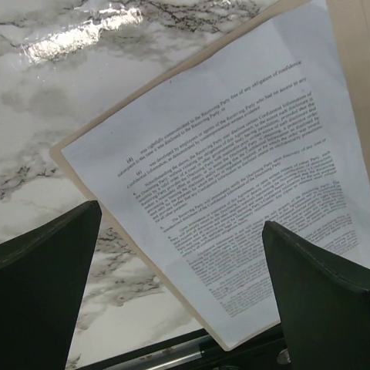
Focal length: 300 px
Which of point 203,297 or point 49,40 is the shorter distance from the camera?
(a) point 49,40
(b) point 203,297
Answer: a
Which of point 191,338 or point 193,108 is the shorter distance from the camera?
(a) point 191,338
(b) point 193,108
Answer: b
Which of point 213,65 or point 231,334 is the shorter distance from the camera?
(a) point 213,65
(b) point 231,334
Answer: a
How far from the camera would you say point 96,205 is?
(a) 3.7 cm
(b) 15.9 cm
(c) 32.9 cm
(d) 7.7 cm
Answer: b
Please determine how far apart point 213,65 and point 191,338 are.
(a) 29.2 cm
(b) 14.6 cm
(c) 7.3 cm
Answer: a
